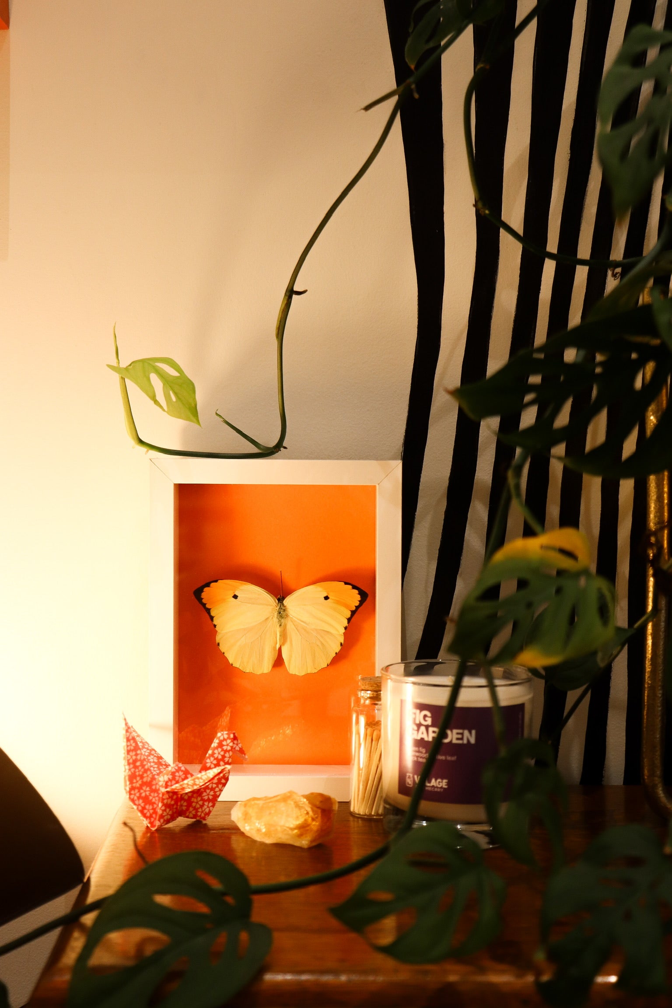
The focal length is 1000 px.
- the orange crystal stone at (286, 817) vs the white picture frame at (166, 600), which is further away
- The white picture frame
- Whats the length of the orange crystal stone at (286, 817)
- About 0.052 meters
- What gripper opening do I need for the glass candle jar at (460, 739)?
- About 0.082 meters
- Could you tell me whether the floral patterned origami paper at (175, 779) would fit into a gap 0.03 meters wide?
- Nope
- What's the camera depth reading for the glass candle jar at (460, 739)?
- About 0.505 meters
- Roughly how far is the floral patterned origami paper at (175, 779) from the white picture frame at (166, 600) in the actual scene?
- About 0.108 meters
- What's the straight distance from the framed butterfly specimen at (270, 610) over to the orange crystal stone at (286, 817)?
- About 0.129 meters
